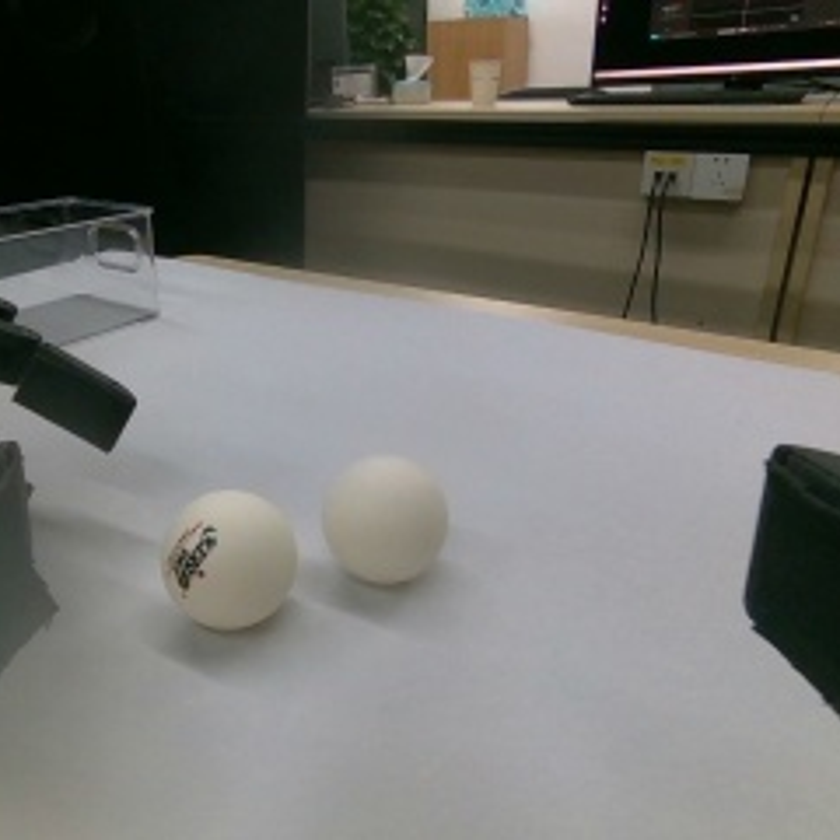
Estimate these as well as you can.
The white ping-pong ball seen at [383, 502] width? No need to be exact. It's about 37 millimeters across.
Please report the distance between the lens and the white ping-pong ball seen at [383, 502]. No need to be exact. 224 millimeters or so.
